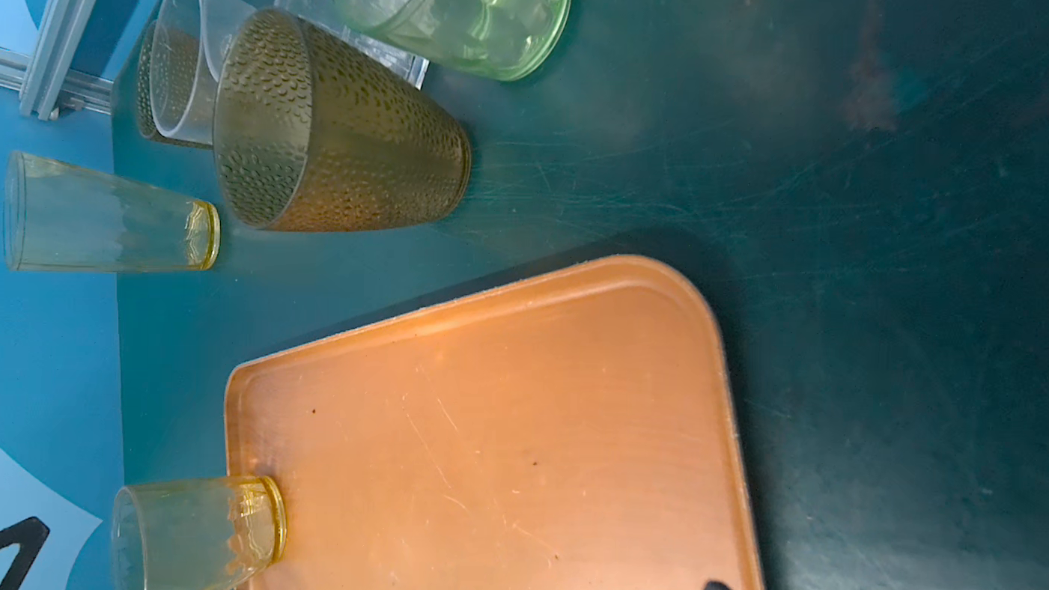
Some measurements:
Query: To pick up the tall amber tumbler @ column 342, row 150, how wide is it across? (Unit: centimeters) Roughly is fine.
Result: About 7 cm.
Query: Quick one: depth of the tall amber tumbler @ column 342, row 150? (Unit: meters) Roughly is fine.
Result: About 0.18 m.
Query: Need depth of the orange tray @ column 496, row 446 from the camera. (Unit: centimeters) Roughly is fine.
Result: About 23 cm.
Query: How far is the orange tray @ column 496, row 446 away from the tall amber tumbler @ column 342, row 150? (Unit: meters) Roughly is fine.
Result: About 0.14 m.
